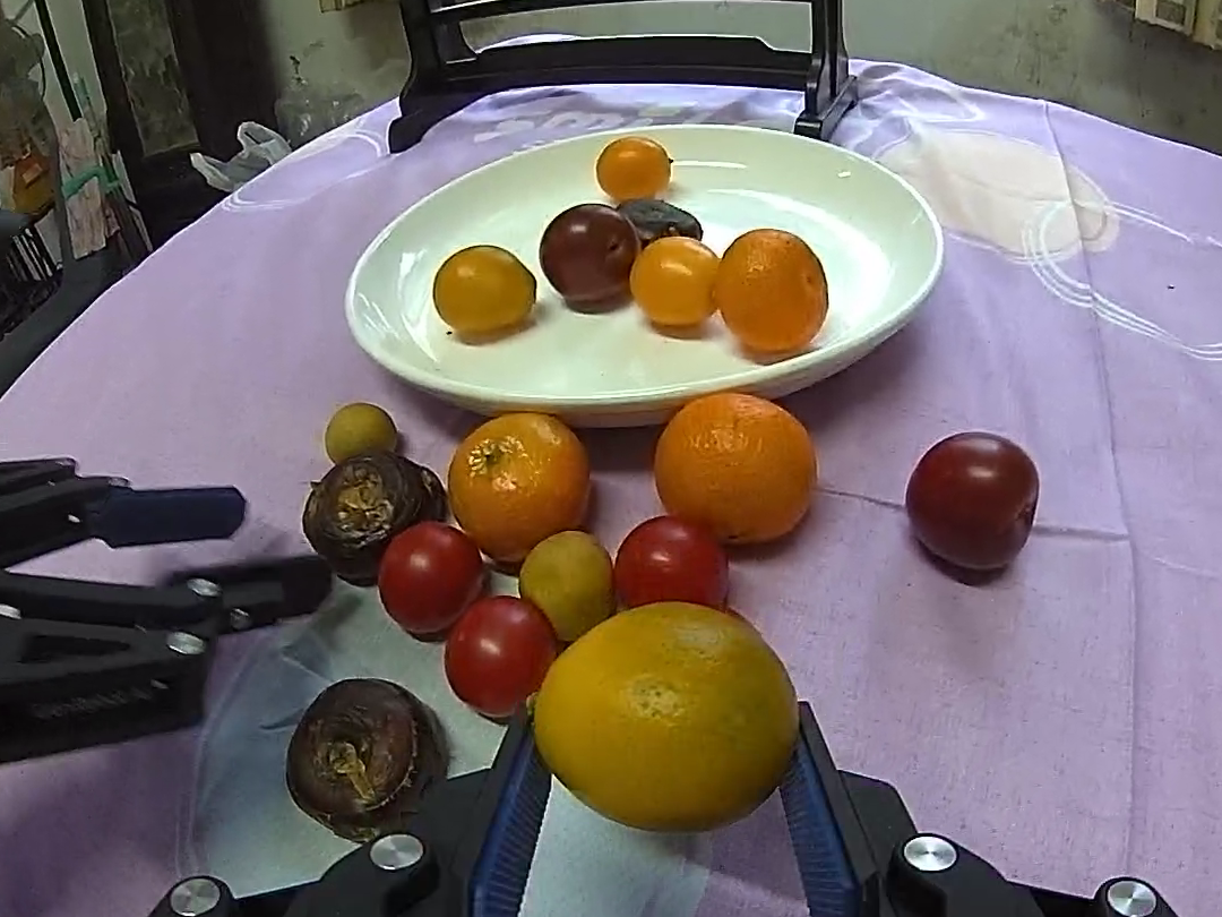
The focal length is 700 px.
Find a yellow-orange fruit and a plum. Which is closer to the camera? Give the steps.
Yellow-orange fruit: at (667, 712), depth ~ 9.8 cm
Plum: at (969, 499), depth ~ 17.5 cm
Comparison: 9.8 < 17.5
Closer: yellow-orange fruit
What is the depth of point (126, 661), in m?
0.106
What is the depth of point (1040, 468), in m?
0.215
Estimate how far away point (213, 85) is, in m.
1.040
